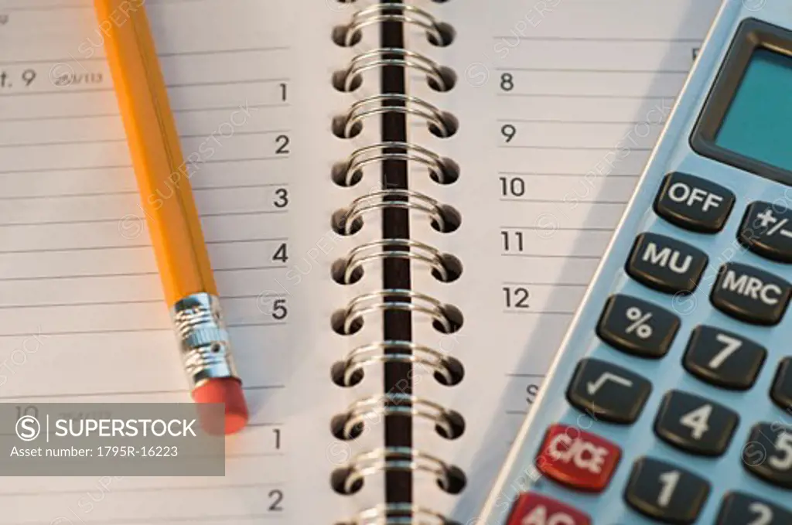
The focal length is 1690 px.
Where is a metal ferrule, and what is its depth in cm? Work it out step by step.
Pixel: (203, 339)
Edge pixels: (192, 294), (212, 379)
Size in pixels = √((212 - 192)² + (379 - 294)²) = 87 px
True size ≈ 1.3 cm
Depth = focal length × true size / size in pixels = 1690 × 1.3 / 87 = 25.3 cm
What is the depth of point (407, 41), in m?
0.287
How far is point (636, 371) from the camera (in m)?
0.249
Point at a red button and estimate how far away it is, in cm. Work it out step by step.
Pixel: (578, 458)
Edge pixels: (541, 447), (615, 469)
Size in pixels = √((615 - 541)² + (469 - 447)²) = 77 px
True size ≈ 1.1 cm
Depth = focal length × true size / size in pixels = 1690 × 1.1 / 77 = 24.1 cm
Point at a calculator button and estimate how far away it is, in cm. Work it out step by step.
Pixel: (723, 358)
Edge pixels: (687, 347), (760, 369)
Size in pixels = √((760 - 687)² + (369 - 347)²) = 76 px
True size ≈ 1.1 cm
Depth = focal length × true size / size in pixels = 1690 × 1.1 / 76 = 24.5 cm
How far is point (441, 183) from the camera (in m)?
0.276
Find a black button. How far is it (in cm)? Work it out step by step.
Pixel: (695, 424)
Edge pixels: (659, 413), (732, 434)
Size in pixels = √((732 - 659)² + (434 - 413)²) = 76 px
True size ≈ 1.1 cm
Depth = focal length × true size / size in pixels = 1690 × 1.1 / 76 = 24.5 cm
